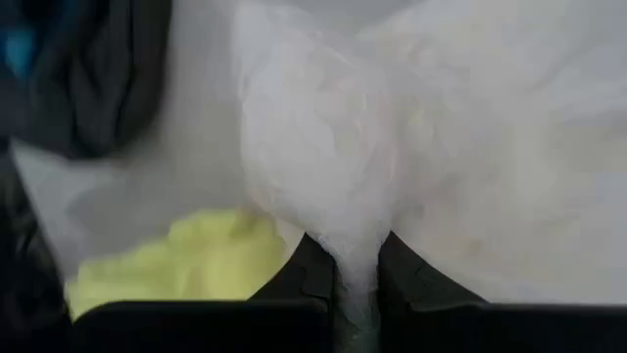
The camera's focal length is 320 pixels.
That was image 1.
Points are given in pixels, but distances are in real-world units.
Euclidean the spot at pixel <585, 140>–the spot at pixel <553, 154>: 17 millimeters.
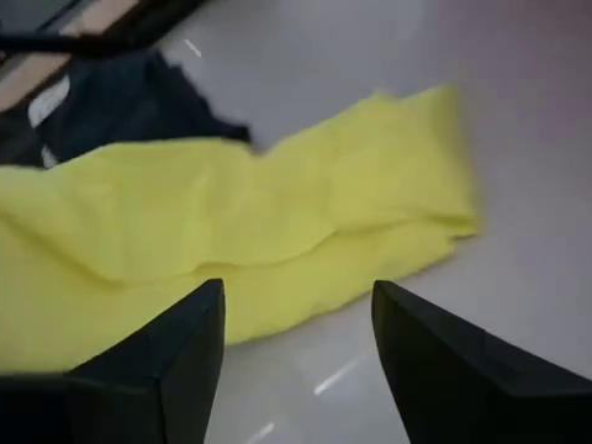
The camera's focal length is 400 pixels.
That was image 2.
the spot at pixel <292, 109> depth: 426 millimeters.
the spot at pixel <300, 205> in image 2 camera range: 339 millimeters.
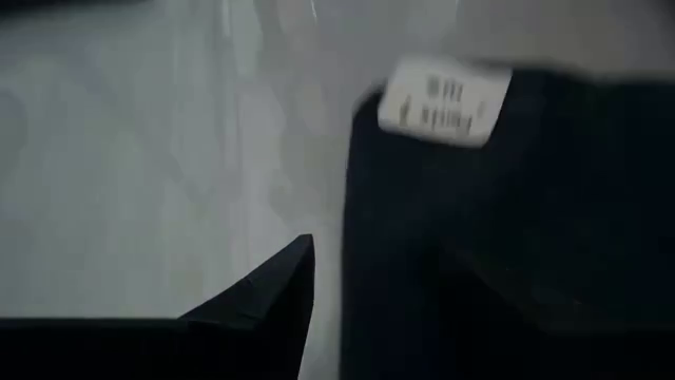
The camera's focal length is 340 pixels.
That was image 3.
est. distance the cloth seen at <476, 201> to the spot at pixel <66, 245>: 210 millimeters.
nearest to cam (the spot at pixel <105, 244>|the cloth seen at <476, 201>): The cloth seen at <476, 201>.
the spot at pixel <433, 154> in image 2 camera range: 335 millimeters.
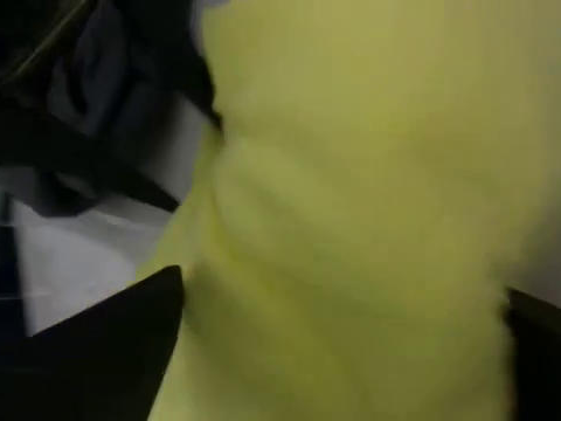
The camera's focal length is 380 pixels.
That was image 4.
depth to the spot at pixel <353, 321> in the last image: 99 millimeters.
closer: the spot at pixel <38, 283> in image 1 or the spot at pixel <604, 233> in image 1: The spot at pixel <604, 233> in image 1.
